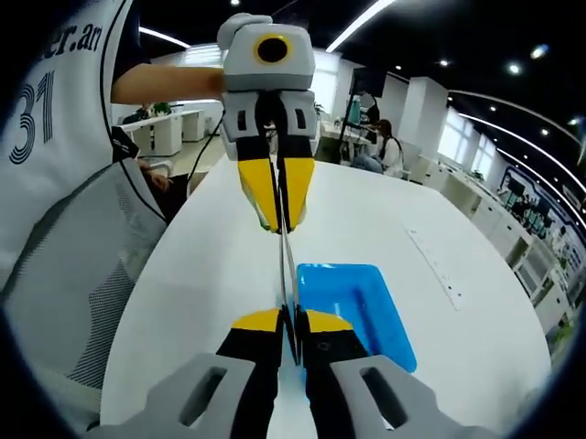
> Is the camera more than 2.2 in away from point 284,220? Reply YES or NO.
YES
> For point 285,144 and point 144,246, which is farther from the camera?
Point 144,246
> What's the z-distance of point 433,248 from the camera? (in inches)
16.6 in
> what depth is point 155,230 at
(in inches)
11.9 in
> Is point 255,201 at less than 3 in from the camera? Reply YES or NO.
NO
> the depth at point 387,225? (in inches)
18.7 in
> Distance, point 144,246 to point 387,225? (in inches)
22.0 in
